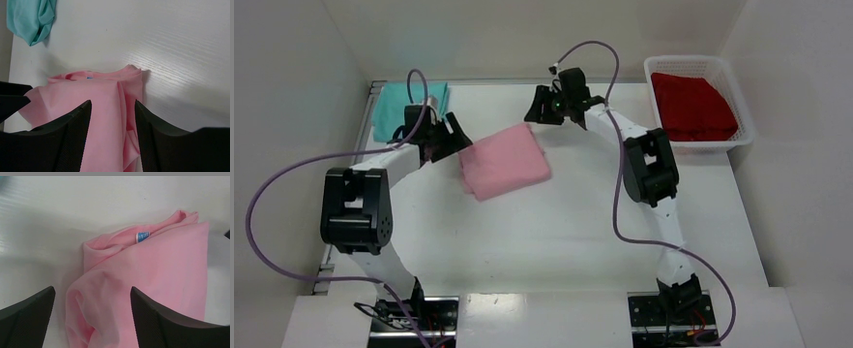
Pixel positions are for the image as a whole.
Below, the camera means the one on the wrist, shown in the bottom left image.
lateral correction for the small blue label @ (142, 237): 68 mm to the right
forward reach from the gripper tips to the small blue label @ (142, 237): 101 mm
